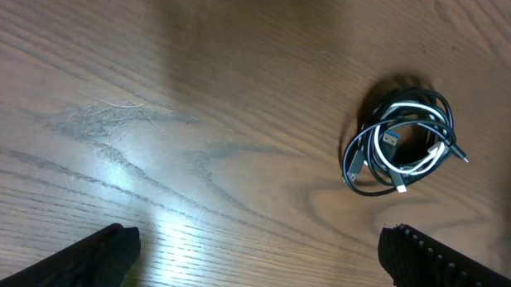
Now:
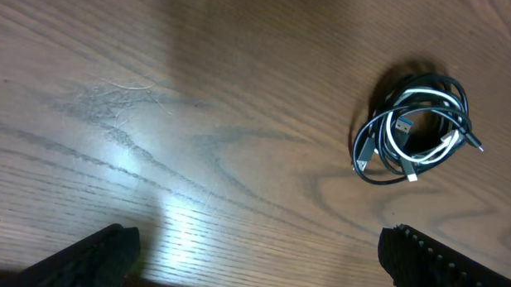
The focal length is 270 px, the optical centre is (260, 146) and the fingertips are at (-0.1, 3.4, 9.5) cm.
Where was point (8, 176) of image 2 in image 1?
out of view
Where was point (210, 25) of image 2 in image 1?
[201, 45]
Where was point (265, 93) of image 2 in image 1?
[256, 109]
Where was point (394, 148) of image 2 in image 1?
[383, 160]
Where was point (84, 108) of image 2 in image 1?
[76, 127]
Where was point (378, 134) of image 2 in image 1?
[367, 146]
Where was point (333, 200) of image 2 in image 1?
[325, 212]
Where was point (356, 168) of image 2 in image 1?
[347, 180]
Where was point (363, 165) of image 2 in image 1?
[353, 177]
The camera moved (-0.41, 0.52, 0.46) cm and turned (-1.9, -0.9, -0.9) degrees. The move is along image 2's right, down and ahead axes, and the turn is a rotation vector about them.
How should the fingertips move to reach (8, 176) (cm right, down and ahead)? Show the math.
Same point in image 1: out of view, so can't triangulate
Depth by eye ≈ 20.7 cm
Right of the camera ≈ -19.6 cm
Down from the camera ≈ 2.4 cm
From the fingertips = (right, down, depth) - fingertips = (-19.6, 2.4, 20.7) - (-0.1, 3.4, 9.5) = (-19.5, -1.0, 11.2) cm
Between the fingers? no
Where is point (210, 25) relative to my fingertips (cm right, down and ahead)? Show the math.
Same point in image 1: (201, 45)
Lens distortion: small
Without the rotation = (201, 45) rotated by (1.9, 0.9, 0.9) degrees = (206, 34)
Parallax in y = 34 - 25 = 9 px, too small to triangulate
Depth by eye ≈ 21.2 cm
Right of the camera = (x - centre x) * depth / focal length = (210 - 260) * 21.2 / 270 = -3.9 cm
Down from the camera = (y - centre y) * depth / focal length = (25 - 146) * 21.2 / 270 = -9.5 cm
From the fingertips = (right, down, depth) - fingertips = (-3.9, -9.5, 21.2) - (-0.1, 3.4, 9.5) = (-3.8, -12.9, 11.7) cm
Between the fingers? no
